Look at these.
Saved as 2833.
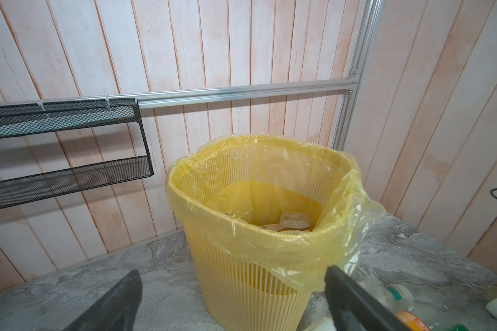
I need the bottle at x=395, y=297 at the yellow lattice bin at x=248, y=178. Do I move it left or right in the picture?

left

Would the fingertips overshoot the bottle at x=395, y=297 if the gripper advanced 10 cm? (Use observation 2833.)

no

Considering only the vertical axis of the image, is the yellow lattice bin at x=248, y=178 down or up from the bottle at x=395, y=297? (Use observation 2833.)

up

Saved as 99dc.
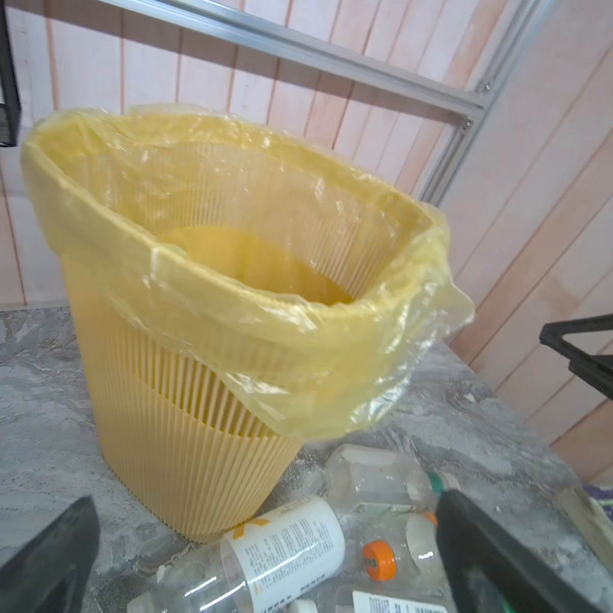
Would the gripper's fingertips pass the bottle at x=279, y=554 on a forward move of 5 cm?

no

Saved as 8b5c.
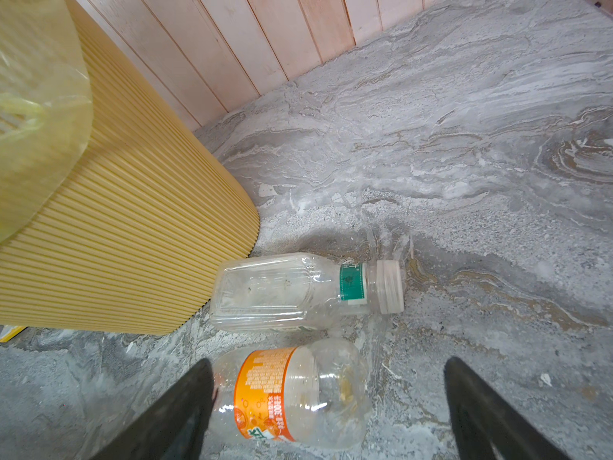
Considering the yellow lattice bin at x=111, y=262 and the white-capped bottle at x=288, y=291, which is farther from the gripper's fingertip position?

the yellow lattice bin

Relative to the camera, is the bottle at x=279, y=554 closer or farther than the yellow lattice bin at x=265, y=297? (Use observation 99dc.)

farther

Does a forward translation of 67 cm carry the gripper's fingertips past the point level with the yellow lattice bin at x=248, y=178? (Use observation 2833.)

yes

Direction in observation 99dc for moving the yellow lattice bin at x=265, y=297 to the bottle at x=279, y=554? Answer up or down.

down

